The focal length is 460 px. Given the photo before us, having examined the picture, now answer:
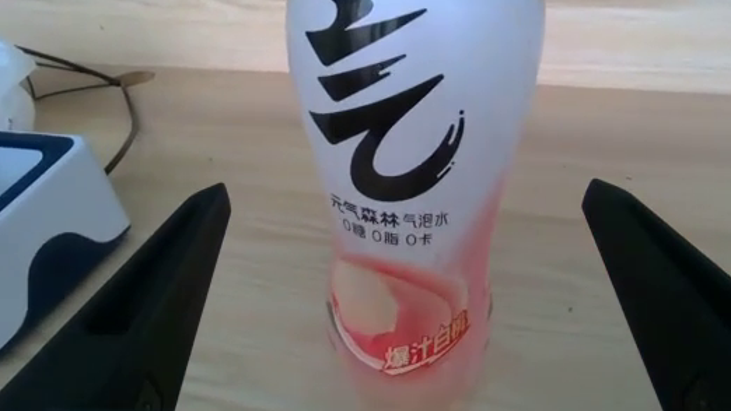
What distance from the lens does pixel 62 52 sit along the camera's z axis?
0.584 metres

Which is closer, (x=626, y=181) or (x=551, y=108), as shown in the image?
(x=626, y=181)

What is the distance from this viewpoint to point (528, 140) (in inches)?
14.16

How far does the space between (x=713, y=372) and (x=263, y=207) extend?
0.269 m

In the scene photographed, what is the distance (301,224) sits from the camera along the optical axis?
29.4 centimetres

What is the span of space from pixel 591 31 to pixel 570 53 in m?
0.024

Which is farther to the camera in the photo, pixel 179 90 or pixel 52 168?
pixel 179 90

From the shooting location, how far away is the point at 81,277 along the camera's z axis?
0.855ft

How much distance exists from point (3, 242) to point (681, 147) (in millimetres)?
422

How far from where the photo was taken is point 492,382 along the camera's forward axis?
19.8 cm

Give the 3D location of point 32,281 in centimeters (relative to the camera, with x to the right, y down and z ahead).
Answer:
(-16.3, 3.8, 22.9)

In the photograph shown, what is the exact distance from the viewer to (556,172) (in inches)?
12.65

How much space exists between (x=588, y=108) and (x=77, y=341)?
416 millimetres

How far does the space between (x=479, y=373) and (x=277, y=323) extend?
0.100 meters

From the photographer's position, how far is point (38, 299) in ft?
0.766

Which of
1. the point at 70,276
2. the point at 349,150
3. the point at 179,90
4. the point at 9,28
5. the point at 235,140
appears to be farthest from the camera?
the point at 9,28

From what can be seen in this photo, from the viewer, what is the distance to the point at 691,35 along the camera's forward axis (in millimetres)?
389

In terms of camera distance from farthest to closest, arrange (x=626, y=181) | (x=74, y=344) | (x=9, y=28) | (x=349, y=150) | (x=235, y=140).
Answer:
(x=9, y=28) > (x=235, y=140) > (x=626, y=181) > (x=349, y=150) > (x=74, y=344)

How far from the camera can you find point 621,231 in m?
0.102

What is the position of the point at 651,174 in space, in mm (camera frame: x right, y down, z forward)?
(197, -22, 313)

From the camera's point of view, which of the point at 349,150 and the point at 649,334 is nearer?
the point at 649,334

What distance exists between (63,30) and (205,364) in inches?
21.13

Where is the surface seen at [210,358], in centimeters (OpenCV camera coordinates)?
(-7.3, 7.2, 21.8)
